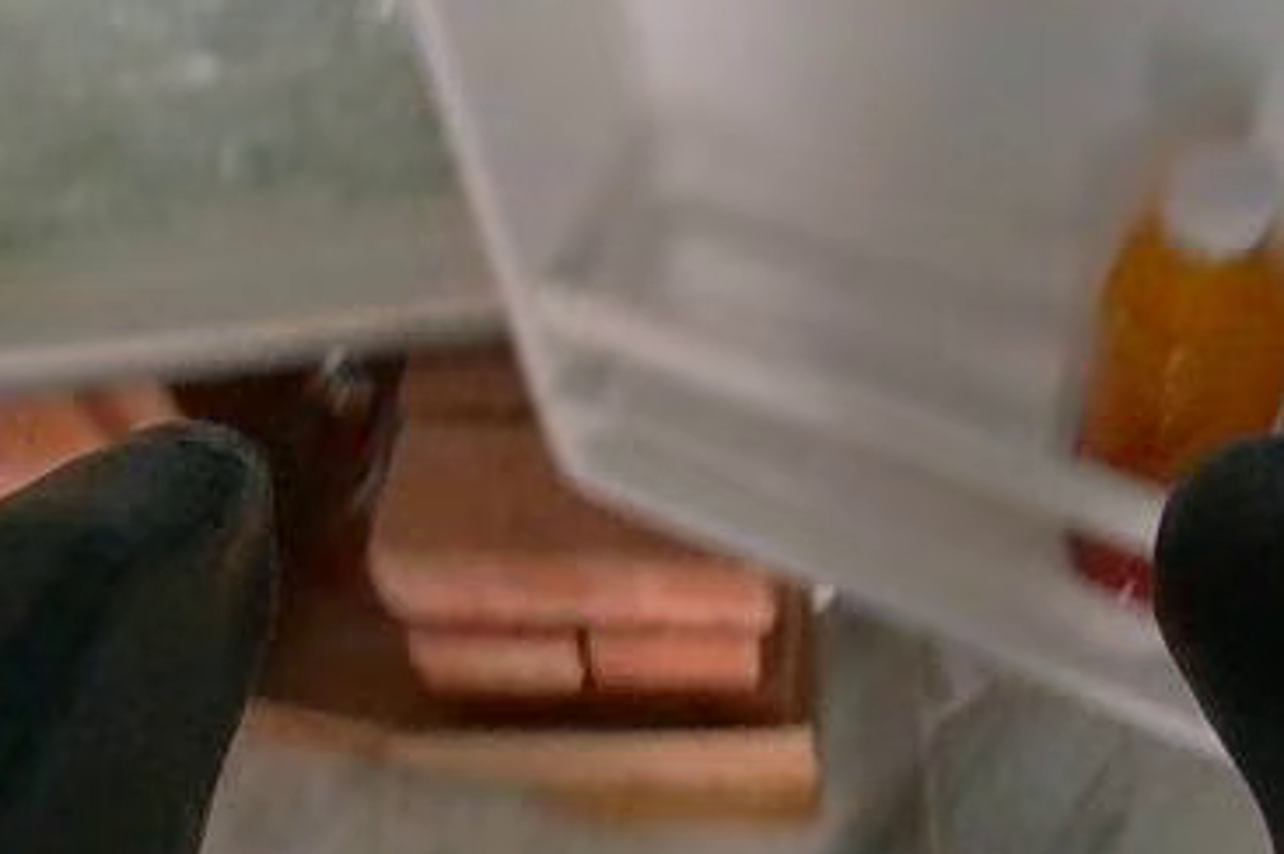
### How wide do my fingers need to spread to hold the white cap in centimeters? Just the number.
2.9

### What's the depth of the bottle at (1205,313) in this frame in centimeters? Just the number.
40.5

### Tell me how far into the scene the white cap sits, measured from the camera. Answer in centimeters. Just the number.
39.0

